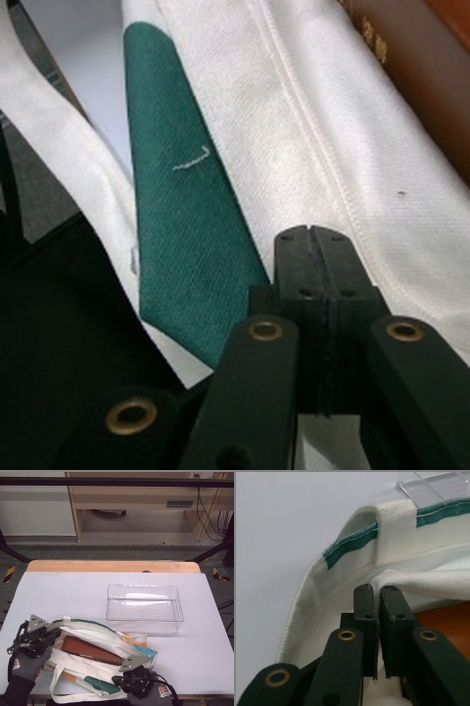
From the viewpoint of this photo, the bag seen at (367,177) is 3.8 inches away.
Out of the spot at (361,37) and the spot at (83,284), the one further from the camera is the spot at (83,284).
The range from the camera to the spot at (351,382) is 2.9 inches.
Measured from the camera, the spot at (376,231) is 3.7 inches away.
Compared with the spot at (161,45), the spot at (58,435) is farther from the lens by 2.2 inches.
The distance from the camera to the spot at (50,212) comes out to 39.3 inches.
